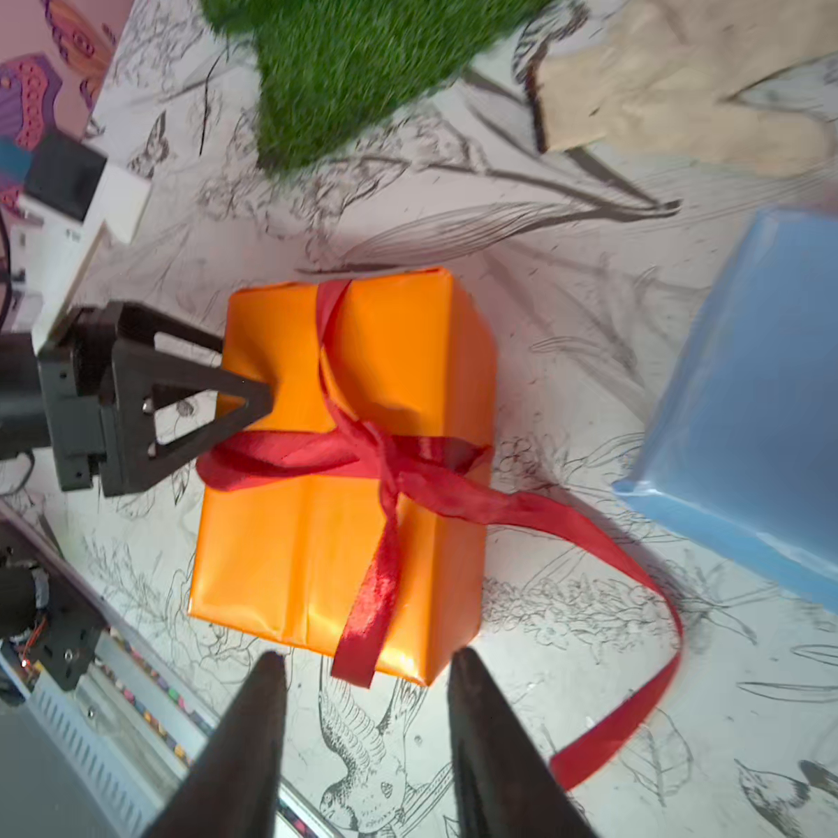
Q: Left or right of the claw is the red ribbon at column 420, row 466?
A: right
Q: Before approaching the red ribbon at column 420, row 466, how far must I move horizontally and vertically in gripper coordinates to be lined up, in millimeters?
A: 23 right and 26 down
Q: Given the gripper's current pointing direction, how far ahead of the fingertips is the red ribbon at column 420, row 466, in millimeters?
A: 115
